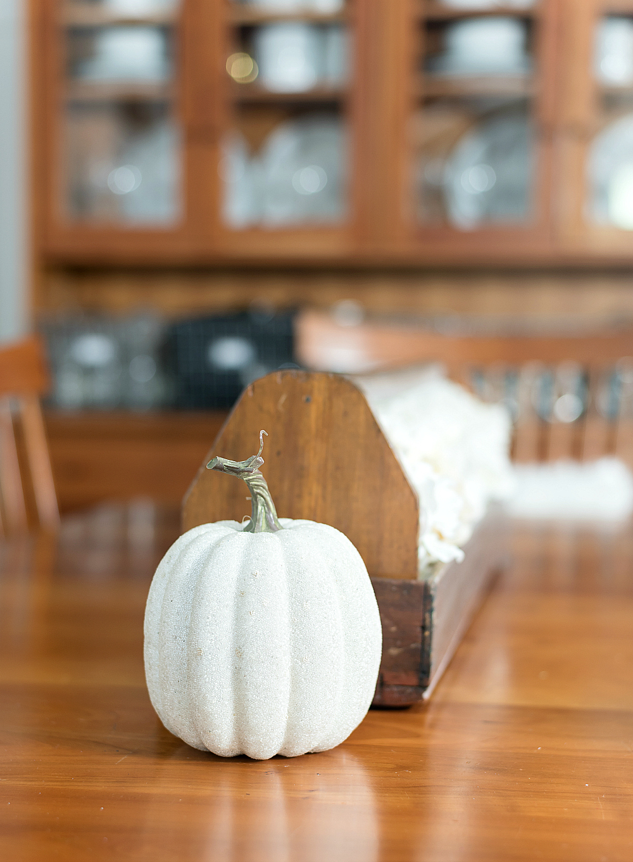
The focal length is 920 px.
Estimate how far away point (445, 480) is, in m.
0.651
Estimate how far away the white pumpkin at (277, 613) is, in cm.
43.9
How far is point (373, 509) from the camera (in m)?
0.538
